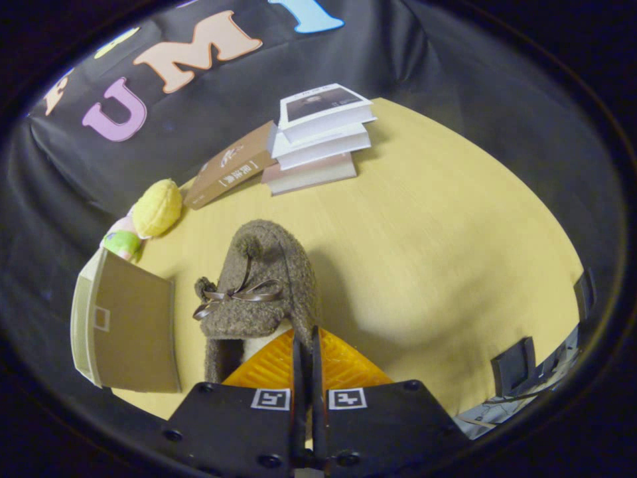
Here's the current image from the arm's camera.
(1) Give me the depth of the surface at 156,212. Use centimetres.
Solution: 43.0 centimetres
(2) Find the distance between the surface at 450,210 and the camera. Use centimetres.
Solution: 26.0 centimetres
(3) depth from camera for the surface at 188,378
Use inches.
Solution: 9.8 inches
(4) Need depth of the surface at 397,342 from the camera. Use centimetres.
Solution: 20.4 centimetres
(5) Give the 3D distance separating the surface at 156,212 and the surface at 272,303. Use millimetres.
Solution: 488 millimetres
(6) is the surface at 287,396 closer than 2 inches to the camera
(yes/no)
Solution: no
